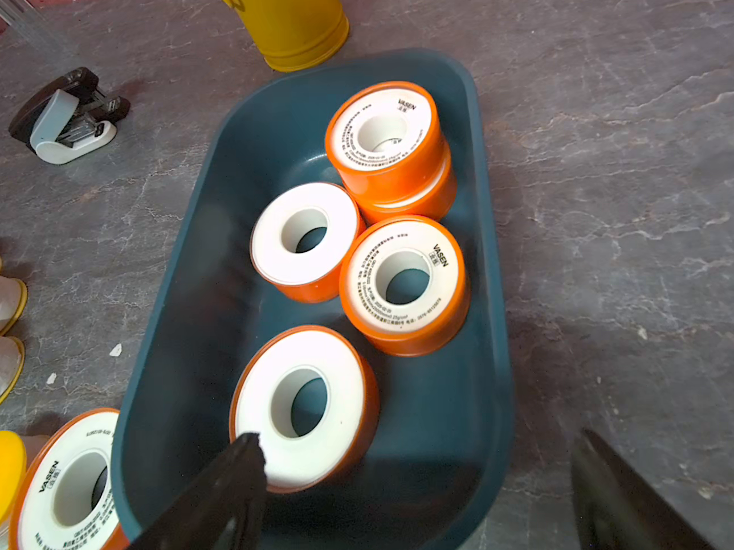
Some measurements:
Q1. If the image were rotated a full 360 degrees, which side would the stapler be on, right or left?
A1. Left.

Q2. If I want a cropped picture showing the orange sealing tape roll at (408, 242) without the stapler, should I cut from the left or right side?
A2. Left.

Q3. If a torch held at the camera lights two identical objects, which ends up lit more strongly, the orange sealing tape roll or the stapler?
A3. The orange sealing tape roll.

